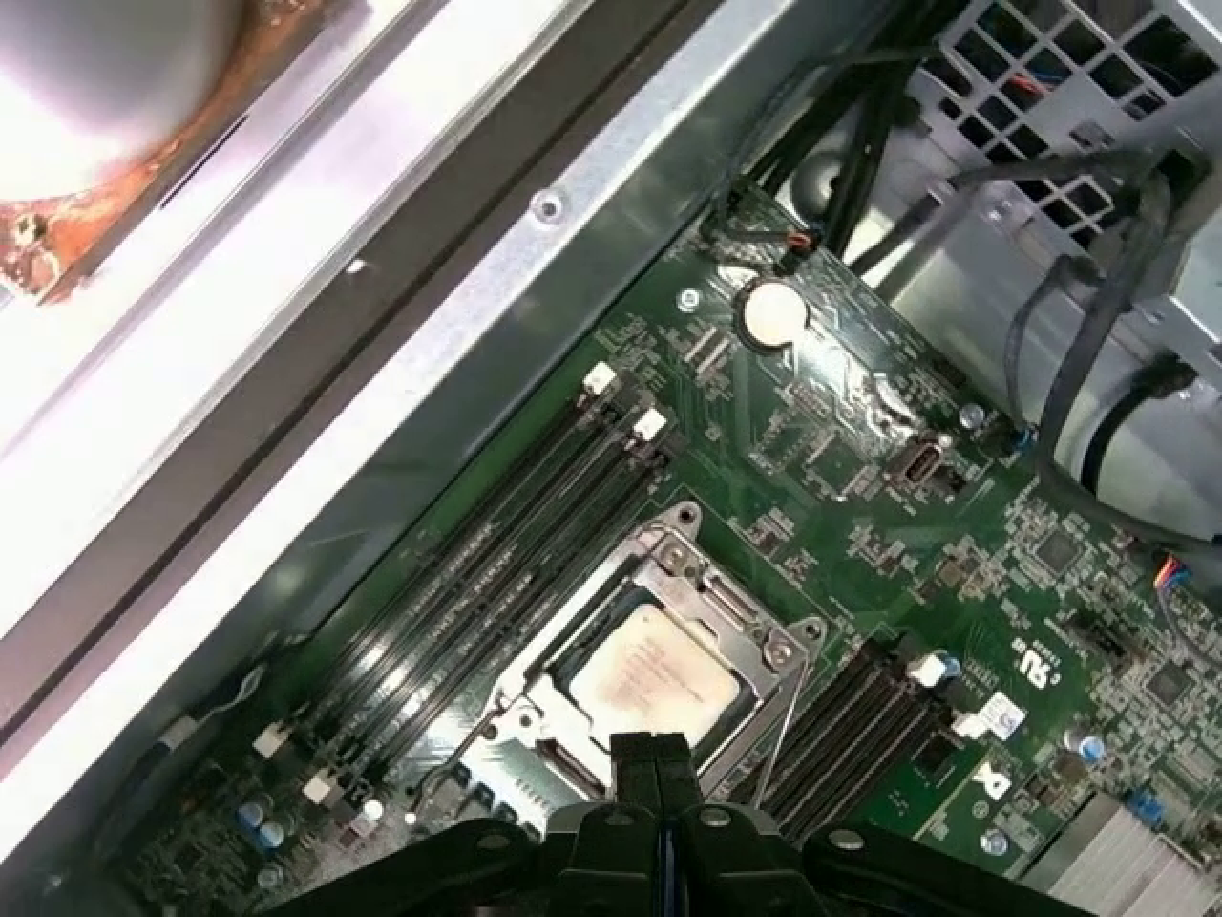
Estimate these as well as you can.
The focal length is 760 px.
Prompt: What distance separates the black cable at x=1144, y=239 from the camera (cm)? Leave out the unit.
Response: 17.6

